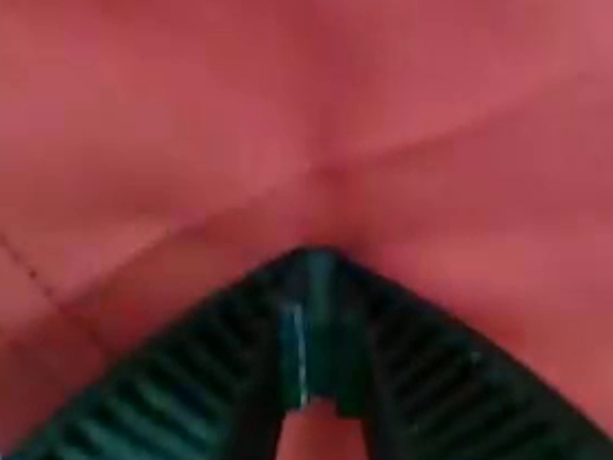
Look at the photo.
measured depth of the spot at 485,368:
106 millimetres.
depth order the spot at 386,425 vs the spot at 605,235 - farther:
The spot at 605,235.
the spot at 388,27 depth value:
120 millimetres.
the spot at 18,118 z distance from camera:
123 millimetres.
